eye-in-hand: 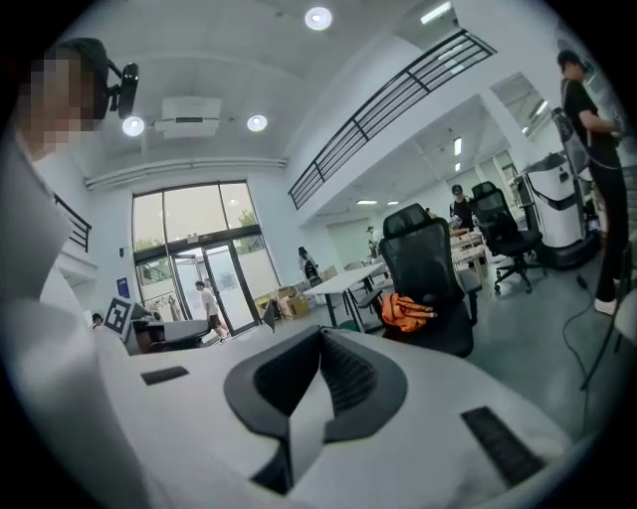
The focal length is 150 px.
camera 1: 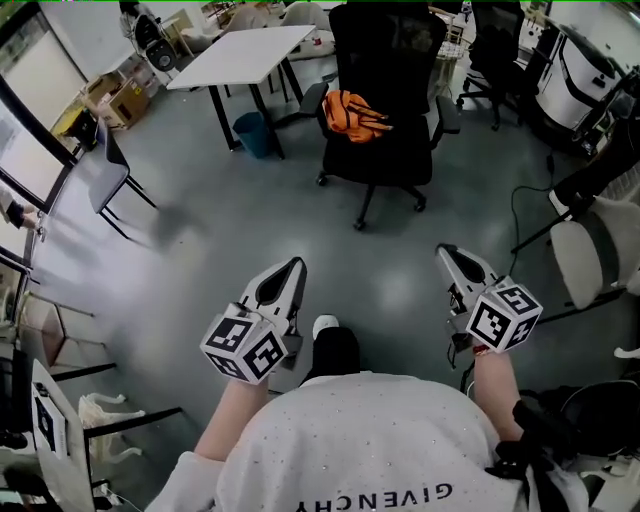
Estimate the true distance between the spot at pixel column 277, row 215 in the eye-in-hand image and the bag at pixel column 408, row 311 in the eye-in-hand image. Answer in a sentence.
It's about 4.55 m.
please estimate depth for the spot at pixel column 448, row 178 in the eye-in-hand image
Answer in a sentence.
It's roughly 4.67 m from the lens.
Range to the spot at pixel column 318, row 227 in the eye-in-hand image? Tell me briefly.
5.41 m or so.
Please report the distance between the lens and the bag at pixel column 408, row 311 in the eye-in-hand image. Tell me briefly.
Around 0.78 m.
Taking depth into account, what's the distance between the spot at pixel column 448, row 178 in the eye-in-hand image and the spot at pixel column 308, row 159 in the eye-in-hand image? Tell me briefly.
Straight line: 5.69 m.
